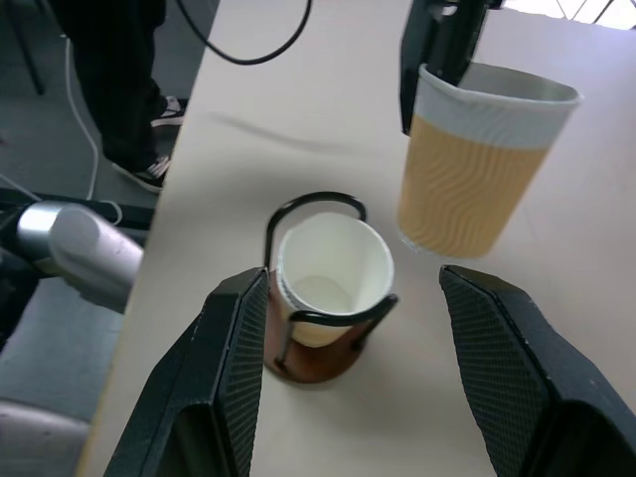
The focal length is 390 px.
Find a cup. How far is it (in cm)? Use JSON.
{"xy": [484, 133], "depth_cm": 16.8}
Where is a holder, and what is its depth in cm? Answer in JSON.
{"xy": [330, 362], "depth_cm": 30.1}
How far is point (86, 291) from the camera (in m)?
0.487
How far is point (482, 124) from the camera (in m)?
0.166
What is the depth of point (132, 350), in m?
0.292
